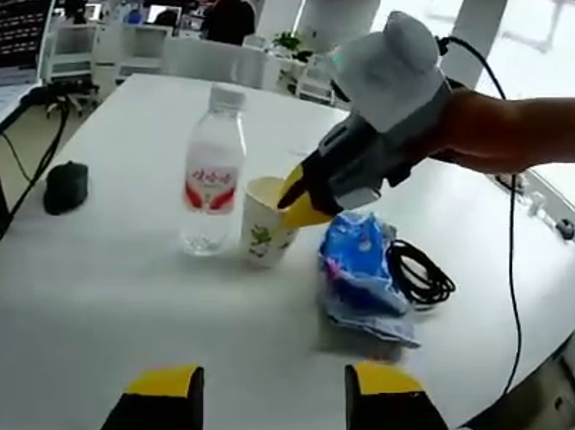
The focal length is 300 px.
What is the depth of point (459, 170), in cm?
109.1
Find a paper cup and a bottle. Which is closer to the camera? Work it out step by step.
Paper cup: pixel (268, 239), depth ≈ 31.0 cm
Bottle: pixel (216, 152), depth ≈ 24.2 cm
Comparison: 24.2 < 31.0
Closer to the camera: bottle
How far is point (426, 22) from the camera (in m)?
2.782
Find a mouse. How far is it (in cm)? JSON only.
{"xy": [67, 180], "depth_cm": 30.0}
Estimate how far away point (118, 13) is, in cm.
233.4
